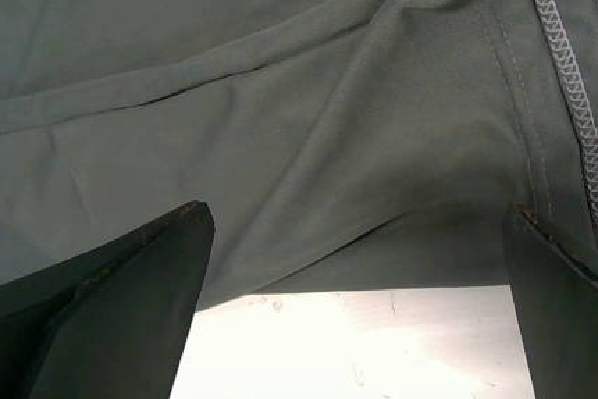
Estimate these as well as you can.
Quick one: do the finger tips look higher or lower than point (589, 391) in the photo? higher
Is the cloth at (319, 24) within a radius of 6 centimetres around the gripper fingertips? nope
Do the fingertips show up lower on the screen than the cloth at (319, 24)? yep
